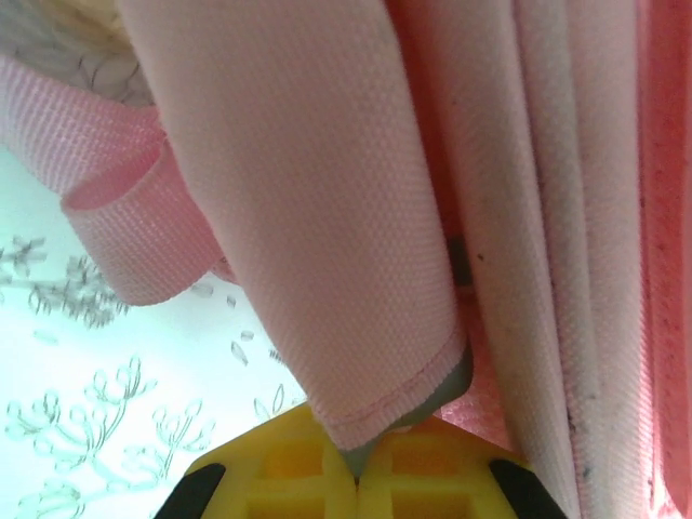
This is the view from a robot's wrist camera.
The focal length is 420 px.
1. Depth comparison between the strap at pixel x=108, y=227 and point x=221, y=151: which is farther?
The strap at pixel x=108, y=227.
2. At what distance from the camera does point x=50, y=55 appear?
9.1 centimeters.
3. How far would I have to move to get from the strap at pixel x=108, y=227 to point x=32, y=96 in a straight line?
3.0 centimeters.
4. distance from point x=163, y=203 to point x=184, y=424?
7.7 centimeters.
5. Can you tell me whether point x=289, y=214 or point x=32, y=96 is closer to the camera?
Point x=289, y=214.
